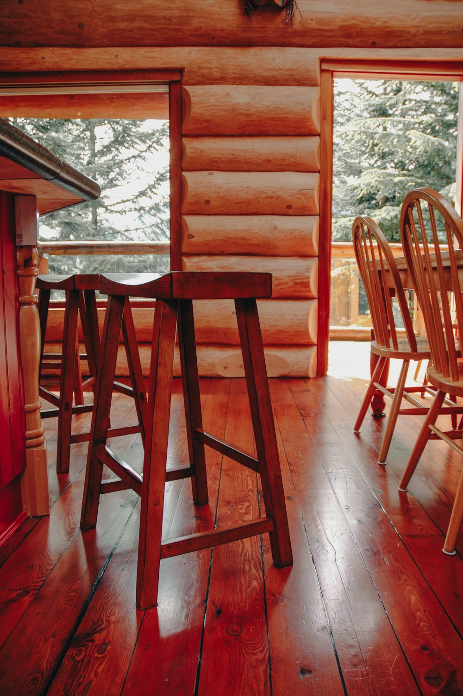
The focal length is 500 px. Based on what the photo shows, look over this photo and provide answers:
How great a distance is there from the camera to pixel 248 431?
8.07 feet

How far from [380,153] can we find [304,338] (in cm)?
230

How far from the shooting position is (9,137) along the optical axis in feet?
3.43

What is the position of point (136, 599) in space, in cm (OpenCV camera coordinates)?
(-22, 58, 116)

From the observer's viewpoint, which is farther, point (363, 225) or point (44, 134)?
point (44, 134)

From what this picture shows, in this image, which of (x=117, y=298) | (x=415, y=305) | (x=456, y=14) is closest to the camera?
(x=117, y=298)

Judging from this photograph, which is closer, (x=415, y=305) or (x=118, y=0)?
(x=118, y=0)

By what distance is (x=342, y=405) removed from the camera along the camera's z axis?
3.00 m

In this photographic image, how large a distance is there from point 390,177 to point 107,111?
2.73 metres

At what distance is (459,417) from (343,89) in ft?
10.2

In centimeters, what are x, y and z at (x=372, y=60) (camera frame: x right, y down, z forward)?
(103, -210, 365)

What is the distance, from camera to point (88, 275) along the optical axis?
189 cm

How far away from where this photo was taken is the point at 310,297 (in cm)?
374

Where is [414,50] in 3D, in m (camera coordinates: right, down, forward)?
(1.32, -2.14, 3.59)

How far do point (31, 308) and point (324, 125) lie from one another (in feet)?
9.56

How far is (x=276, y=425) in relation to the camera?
8.43ft

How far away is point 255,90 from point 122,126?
108 cm

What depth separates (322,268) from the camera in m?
3.80

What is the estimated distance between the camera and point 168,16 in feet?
11.6

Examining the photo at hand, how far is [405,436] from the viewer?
2447 millimetres

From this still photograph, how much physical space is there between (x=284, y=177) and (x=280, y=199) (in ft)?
0.51

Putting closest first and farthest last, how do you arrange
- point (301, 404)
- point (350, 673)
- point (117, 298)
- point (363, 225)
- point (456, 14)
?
1. point (350, 673)
2. point (117, 298)
3. point (363, 225)
4. point (301, 404)
5. point (456, 14)

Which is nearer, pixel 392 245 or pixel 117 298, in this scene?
pixel 117 298
